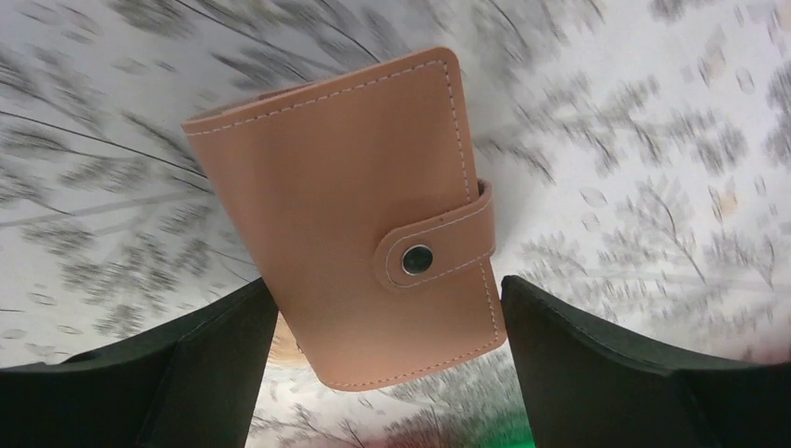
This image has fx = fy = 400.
Query: Am I to the right of the card holder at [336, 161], meaning I should slide left?
a) Yes b) No
Result: a
